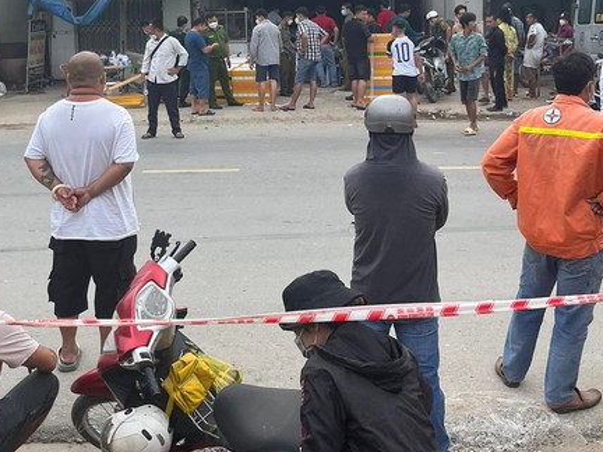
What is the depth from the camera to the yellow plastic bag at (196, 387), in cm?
368.0
